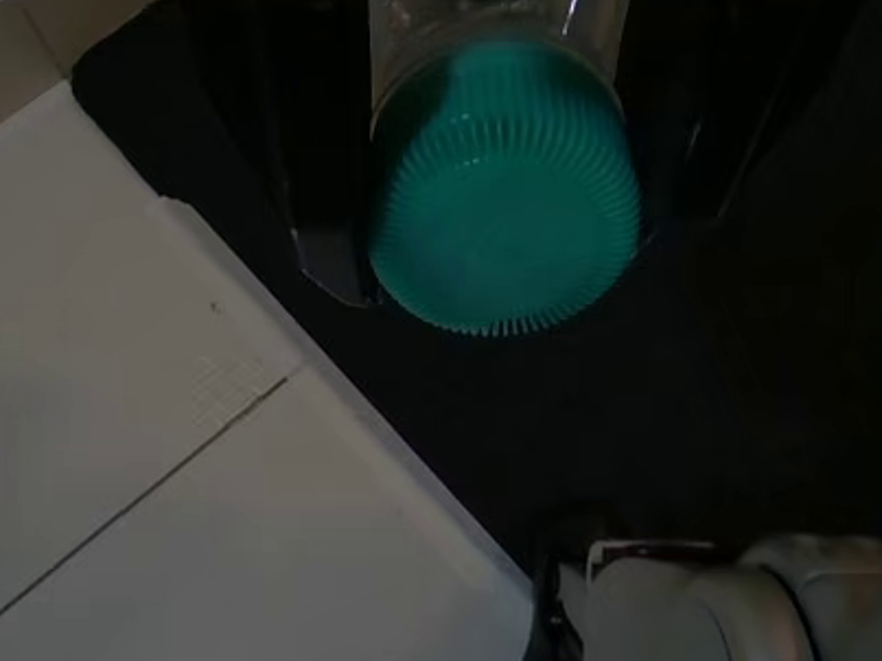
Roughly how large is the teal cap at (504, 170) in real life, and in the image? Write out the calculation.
Physical span ≈ 2.9 cm
Endpoints: (504, 40), (504, 333)
Span in the image = 333 - 40 = 293 px
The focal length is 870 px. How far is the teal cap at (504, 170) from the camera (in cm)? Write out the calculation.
Depth = focal length * physical span / span in the image = 870 * 2.9 / 293 = 8.6 cm
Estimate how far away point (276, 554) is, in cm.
56.8
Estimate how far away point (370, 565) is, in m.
0.566
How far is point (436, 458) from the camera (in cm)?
59.6
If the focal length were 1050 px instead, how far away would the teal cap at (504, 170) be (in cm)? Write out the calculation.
Depth = focal length * physical span / span in the image = 1050 * 2.9 / 293 = 10.4 cm
